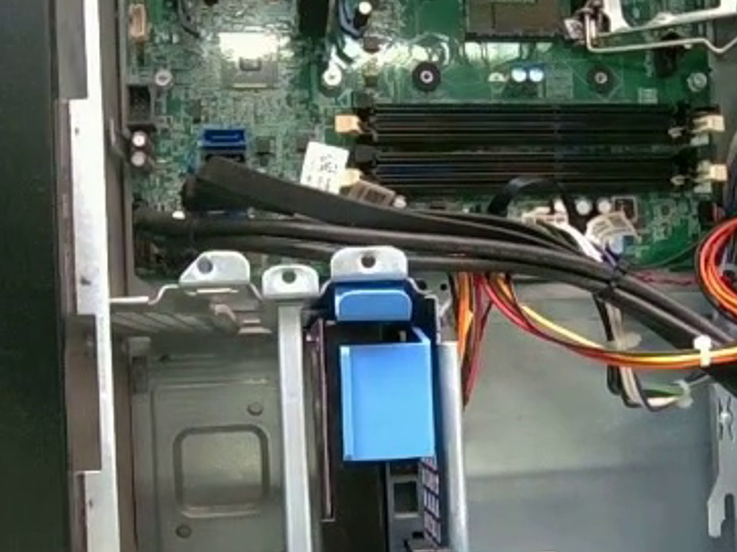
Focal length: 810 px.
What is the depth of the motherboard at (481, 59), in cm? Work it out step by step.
Real size: about 24.2 cm
Opposite edges: (124, 59), (707, 59)
Apparent size = 707 - 124 = 583 px
Depth = focal length * real size / apparent size = 810 * 24.2 / 583 = 33.6 cm
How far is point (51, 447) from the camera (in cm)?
15.6
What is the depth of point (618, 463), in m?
0.35
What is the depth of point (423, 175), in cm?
32.0
